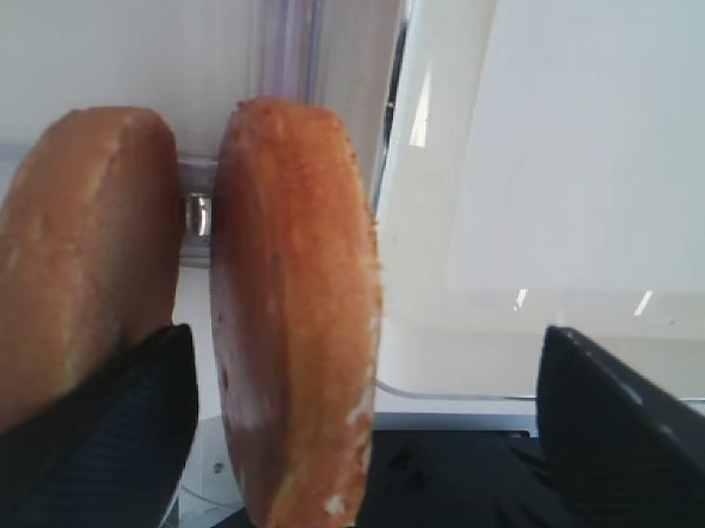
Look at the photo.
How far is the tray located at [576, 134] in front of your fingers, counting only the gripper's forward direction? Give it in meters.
Approximately 0.079 m.
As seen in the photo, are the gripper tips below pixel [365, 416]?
No.
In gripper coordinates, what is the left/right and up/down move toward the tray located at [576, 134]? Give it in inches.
Right: 2.7 in and up: 1.0 in.
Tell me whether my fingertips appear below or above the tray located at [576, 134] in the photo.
Below.
